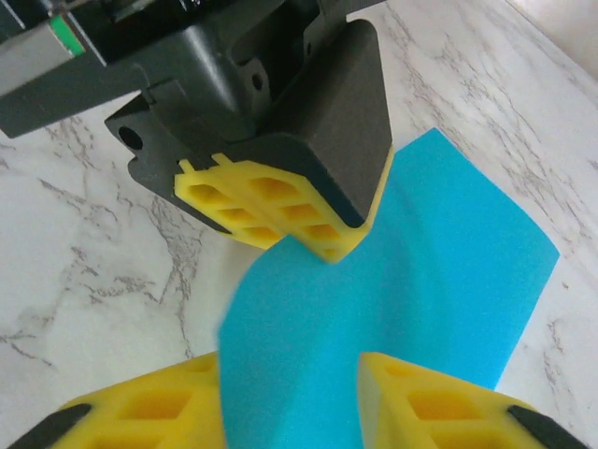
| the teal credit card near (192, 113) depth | No teal credit card in this image. |
